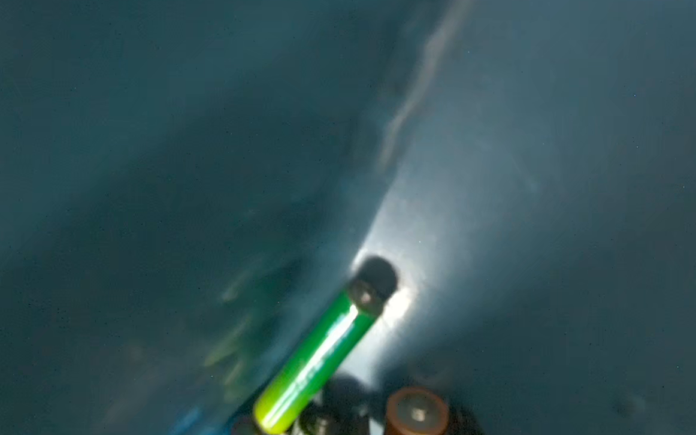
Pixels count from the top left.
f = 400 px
<question>Is pixel (396, 395) out past 0.06 meters from the camera?</question>
<answer>yes</answer>
<question>What depth does the camera see the box near (692, 97) at?</question>
<answer>0.059 meters</answer>
<question>Please determine how far apart pixel (623, 286) and the box near (692, 97) are.</question>
<answer>0.033 meters</answer>
<question>I need to know: is pixel (275, 395) over 0.07 meters from the camera?</question>
<answer>yes</answer>
<question>Based on this photo, what's the distance between pixel (577, 423) and pixel (458, 233)?</question>
<answer>0.046 meters</answer>
<question>What depth does the camera see pixel (346, 205) at?</question>
<answer>0.086 meters</answer>
<question>Estimate how far from the lens pixel (458, 233) is.</question>
<answer>0.080 meters</answer>
